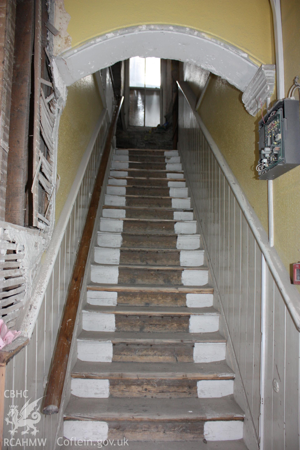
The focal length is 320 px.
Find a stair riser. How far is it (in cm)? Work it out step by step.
Location: (153, 429)
Edges: (63, 429), (241, 429)
Span in pixels = 241 - 63 = 178 px
Physical span ≈ 120.0 cm
Distance = focal length · physical span / span in pixels = 320 · 120.0 / 178 = 215.7 cm
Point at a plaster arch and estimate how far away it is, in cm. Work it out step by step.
Location: (157, 48)
Edges: (58, 55), (258, 66)
Span in pixels = √((258 - 58)² + (66 - 55)²) = 200 px
Physical span ≈ 117.8 cm
Distance = focal length · physical span / span in pixels = 320 · 117.8 / 200 = 188.5 cm
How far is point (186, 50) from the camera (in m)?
1.915
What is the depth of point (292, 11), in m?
1.711
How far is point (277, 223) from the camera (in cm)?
183.5
